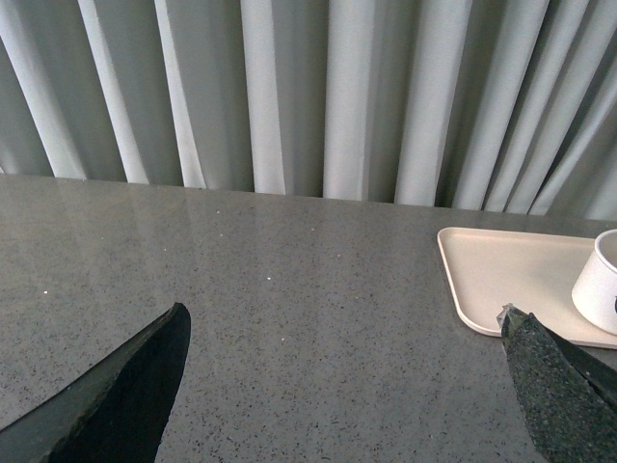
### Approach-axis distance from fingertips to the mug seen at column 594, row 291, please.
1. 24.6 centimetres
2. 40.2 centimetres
1

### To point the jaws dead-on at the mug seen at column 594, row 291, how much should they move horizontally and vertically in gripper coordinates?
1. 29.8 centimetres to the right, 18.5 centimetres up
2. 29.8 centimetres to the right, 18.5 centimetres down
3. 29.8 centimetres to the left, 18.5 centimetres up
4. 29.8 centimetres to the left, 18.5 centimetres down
2

